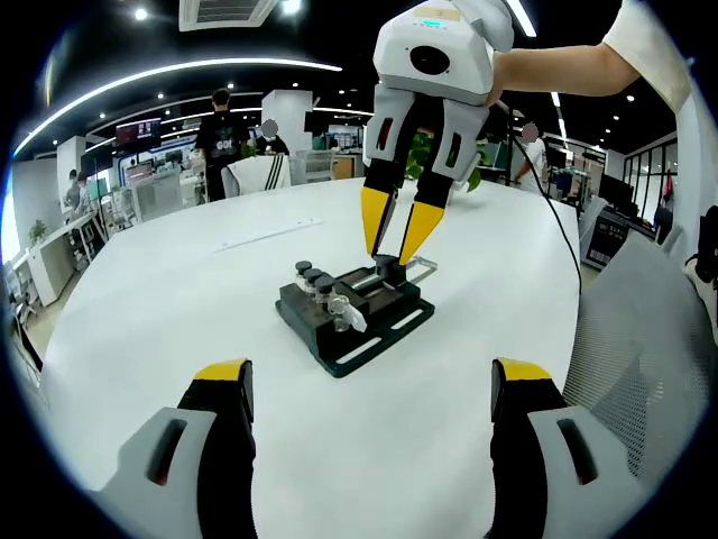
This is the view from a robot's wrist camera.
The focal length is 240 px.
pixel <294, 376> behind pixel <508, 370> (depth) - 10.9 cm
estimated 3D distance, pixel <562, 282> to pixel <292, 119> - 498.4 cm
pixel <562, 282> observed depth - 34.7 cm
